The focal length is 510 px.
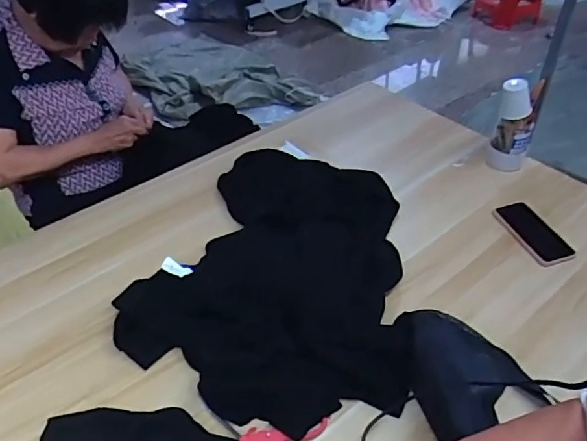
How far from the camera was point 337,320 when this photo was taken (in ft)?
2.655

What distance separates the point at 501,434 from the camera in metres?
0.431

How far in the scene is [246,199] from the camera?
41.07 inches

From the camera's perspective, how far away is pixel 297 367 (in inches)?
29.20

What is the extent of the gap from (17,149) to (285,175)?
0.600 metres

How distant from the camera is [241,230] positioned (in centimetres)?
98.3

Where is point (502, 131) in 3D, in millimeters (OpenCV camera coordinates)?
(458, -195, 1113)

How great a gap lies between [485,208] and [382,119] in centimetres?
37.7

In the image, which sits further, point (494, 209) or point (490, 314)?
point (494, 209)

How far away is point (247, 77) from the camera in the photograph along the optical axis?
9.398 ft

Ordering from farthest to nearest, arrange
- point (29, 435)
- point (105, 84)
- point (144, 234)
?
point (105, 84) → point (144, 234) → point (29, 435)

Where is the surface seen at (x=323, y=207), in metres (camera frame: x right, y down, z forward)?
(0.061, -0.027, 1.037)

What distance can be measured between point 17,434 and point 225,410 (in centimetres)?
29.4

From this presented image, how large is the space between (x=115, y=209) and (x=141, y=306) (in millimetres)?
296

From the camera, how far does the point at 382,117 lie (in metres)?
1.305

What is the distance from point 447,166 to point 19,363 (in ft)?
3.063

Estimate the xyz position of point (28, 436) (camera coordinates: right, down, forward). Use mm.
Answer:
(-372, 303, 708)

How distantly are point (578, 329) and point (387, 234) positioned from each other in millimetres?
355

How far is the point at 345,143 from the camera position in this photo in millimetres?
1246

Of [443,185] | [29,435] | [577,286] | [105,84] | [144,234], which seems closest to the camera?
[29,435]

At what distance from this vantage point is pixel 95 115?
4.078ft

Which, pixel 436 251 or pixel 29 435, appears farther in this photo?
pixel 436 251

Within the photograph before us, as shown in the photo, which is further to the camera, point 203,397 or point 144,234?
point 144,234
